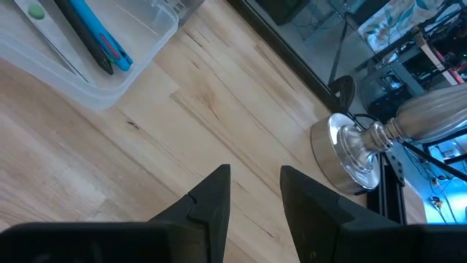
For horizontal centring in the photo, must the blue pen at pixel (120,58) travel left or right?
right
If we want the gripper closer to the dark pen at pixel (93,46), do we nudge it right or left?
left
